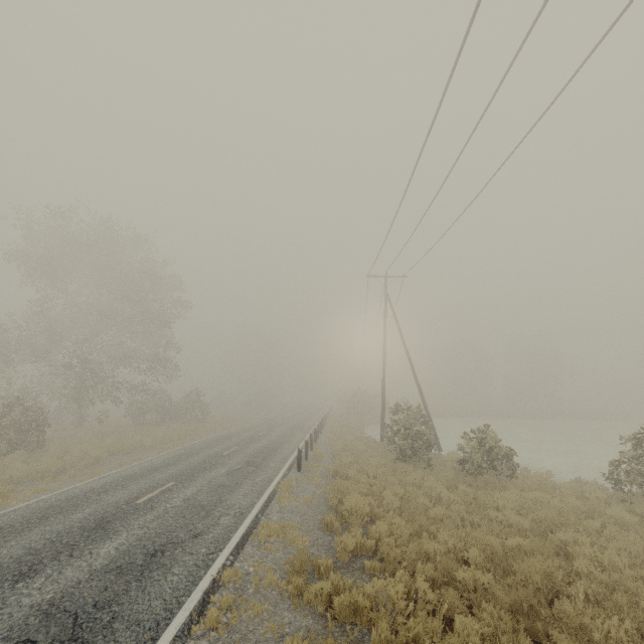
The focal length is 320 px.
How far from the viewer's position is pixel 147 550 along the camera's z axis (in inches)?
275

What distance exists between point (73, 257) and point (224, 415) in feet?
76.3

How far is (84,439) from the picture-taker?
21562mm

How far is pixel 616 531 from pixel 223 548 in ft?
34.4

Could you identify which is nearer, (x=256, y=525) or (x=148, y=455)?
(x=256, y=525)

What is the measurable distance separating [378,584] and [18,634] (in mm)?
5296

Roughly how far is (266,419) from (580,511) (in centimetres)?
3199

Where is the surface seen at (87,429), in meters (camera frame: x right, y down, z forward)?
(-19.09, 8.71, 26.16)

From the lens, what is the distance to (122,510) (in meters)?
9.16

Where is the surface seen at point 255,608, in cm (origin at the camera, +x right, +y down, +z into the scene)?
(-113, 483, 543)

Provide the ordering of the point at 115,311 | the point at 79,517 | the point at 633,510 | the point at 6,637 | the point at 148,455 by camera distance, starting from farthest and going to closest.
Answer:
1. the point at 115,311
2. the point at 148,455
3. the point at 633,510
4. the point at 79,517
5. the point at 6,637

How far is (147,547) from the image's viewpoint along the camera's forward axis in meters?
7.12

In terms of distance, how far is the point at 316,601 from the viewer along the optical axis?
5609 millimetres

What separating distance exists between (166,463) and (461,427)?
31.8 m

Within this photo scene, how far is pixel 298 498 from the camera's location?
1114 cm

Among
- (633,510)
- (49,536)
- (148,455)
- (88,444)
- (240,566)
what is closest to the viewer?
(240,566)

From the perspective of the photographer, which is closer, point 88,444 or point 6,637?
point 6,637

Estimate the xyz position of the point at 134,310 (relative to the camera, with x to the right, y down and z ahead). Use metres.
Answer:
(-15.34, -0.95, 26.31)

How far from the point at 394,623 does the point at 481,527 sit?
4509mm

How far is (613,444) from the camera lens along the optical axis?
2612 centimetres

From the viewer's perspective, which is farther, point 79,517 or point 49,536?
point 79,517

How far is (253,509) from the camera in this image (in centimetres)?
965
